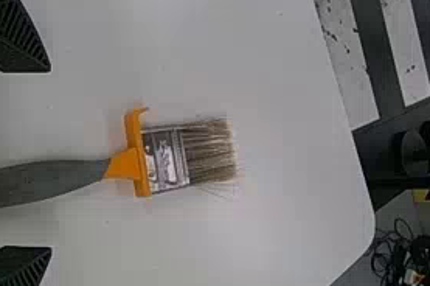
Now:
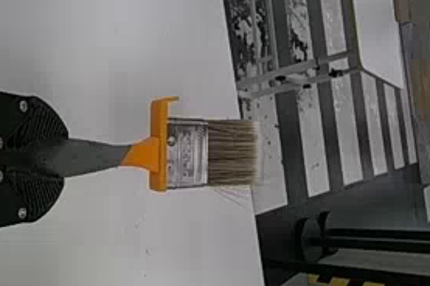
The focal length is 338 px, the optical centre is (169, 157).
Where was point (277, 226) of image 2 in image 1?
[370, 144]
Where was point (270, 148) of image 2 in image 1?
[351, 57]
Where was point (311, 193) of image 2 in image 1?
[408, 102]
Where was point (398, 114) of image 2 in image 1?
out of view
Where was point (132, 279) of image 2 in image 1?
[194, 190]
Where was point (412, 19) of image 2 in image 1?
out of view
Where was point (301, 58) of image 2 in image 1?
out of view
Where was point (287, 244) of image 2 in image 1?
[385, 163]
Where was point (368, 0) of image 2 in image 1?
out of view
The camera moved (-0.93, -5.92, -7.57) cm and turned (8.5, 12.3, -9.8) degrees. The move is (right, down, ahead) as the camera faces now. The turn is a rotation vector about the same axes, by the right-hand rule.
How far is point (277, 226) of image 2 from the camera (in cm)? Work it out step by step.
Same point in image 1: (370, 144)
Lens distortion: small
With the camera's turn undone = (370, 144) rotated by (-8.5, -12.3, 9.8) degrees = (279, 219)
Disparity in y = 219 - 226 = -7 px, too small to triangulate
Depth by eye ≈ 206.1 cm
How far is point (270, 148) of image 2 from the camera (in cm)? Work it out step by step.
Same point in image 1: (351, 57)
Lens distortion: small
With the camera's turn undone = (351, 57) rotated by (-8.5, -12.3, 9.8) degrees = (271, 138)
Disparity in y = 138 - 148 = -10 px
Pixels from centre = 138 - 157 = -19 px
Depth = (focal length × move down - pixels from centre × move ahead) / disparity = (338 × (-5.92) - (-19) × (-7.57)) / (-10) = (-2000.96 - 143.83) / (-10) = -2144.79 / (-10) = 214.5 cm
